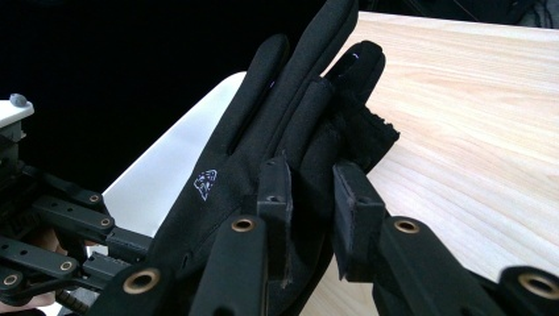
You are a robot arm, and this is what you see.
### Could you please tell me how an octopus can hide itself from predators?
An octopus can change its skin colour and texture to blend in with its surroundings.

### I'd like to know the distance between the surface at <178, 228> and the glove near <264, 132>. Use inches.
2.1 inches

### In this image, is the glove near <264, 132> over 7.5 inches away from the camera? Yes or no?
no

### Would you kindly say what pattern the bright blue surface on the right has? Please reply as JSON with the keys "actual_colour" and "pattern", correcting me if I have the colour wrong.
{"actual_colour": "light beige, not bright blue", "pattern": "wood grain"}

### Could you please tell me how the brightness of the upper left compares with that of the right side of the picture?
The upper left is almost completely black, while the right side is brightly lit.

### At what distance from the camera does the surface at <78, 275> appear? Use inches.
6.1 inches

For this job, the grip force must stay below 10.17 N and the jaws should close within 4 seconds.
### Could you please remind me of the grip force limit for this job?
Below 10.17 N.

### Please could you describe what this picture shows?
A black glove with a small white logo lies behind the dark jaws of a gripper, with a pale wood-grain surface on the right.

